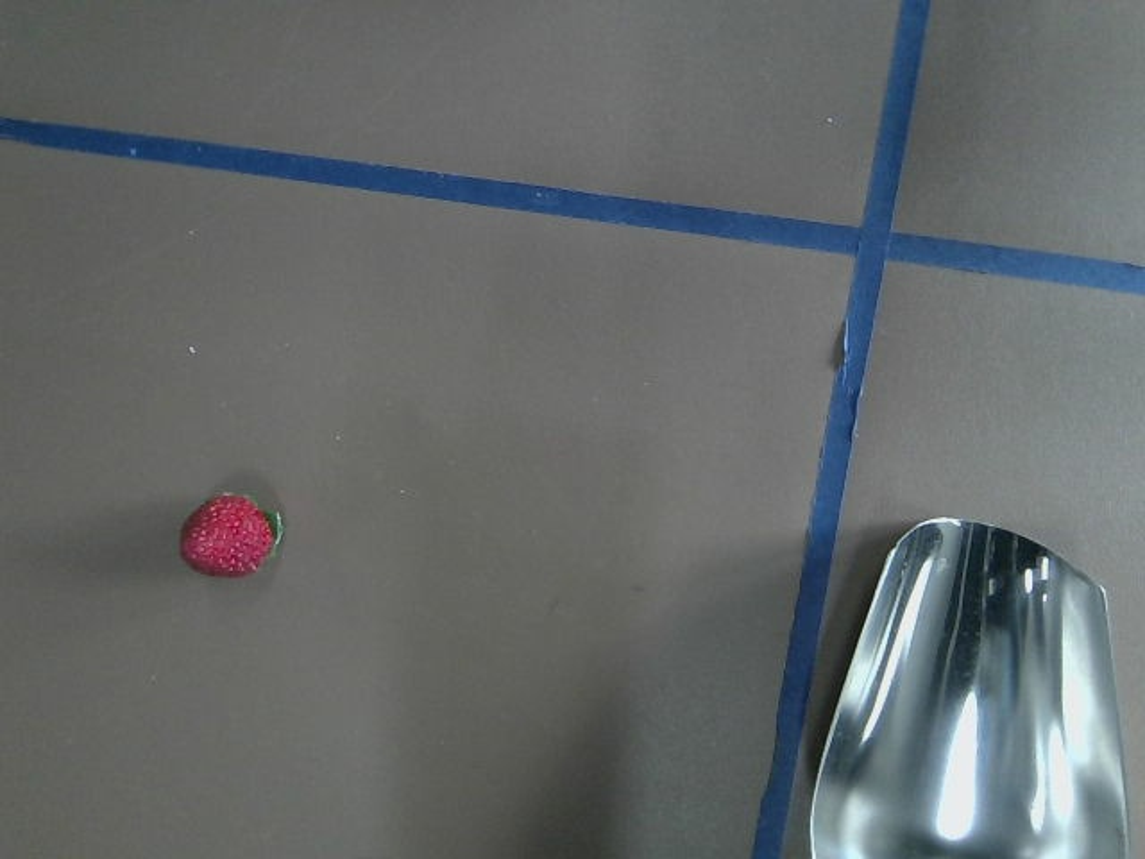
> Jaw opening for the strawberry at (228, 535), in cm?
3 cm
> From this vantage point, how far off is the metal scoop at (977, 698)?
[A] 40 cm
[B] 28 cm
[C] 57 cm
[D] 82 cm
B
